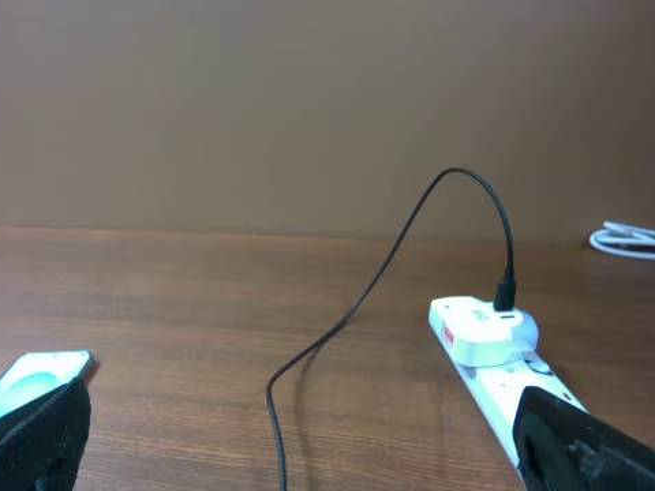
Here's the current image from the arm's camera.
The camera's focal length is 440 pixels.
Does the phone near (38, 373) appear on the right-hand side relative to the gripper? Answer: No
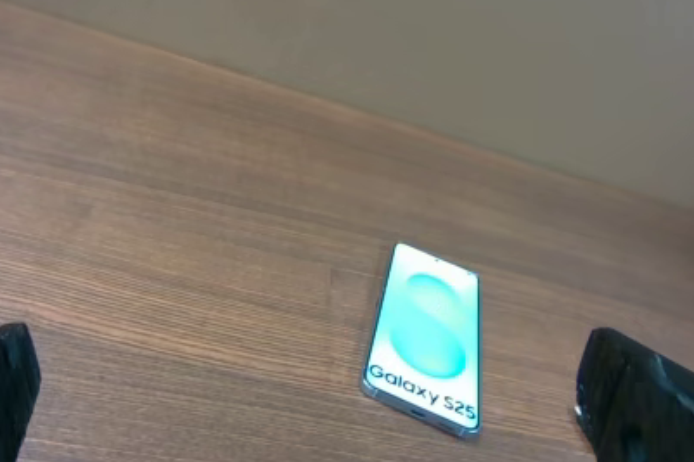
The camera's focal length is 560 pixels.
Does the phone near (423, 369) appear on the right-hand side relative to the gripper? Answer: Yes
